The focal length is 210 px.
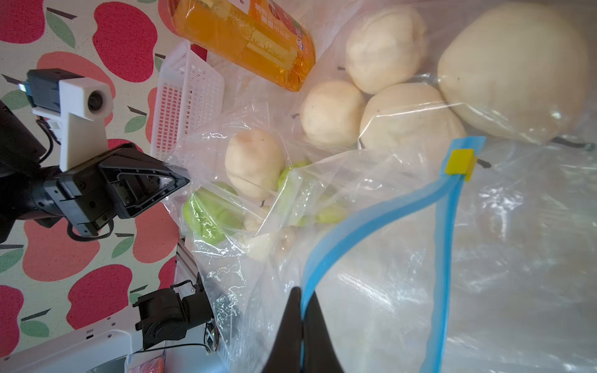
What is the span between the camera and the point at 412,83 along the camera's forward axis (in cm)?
17.2

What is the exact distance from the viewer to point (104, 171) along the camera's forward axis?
20.0 cm

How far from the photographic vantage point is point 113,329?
35.5cm

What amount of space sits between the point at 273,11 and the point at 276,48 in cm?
4.3

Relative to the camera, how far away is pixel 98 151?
212mm

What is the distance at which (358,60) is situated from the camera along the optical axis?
19.7 cm

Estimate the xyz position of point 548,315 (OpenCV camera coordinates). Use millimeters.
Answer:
(179, 92, 150)

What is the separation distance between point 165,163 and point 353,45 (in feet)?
0.72

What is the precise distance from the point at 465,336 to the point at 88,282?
0.84m

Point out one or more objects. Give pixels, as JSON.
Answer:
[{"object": "yellow slider", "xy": [460, 162]}]

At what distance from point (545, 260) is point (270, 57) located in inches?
13.05

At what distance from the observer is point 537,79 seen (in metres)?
0.12

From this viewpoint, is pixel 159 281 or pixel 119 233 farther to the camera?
pixel 159 281

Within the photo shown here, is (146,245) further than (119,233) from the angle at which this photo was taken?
Yes

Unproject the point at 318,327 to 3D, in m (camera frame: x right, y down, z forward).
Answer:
(0.006, 0.047, 0.072)

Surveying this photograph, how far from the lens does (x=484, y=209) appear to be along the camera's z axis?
0.580 feet

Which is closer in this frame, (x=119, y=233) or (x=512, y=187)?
(x=512, y=187)

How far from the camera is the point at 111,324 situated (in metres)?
0.36
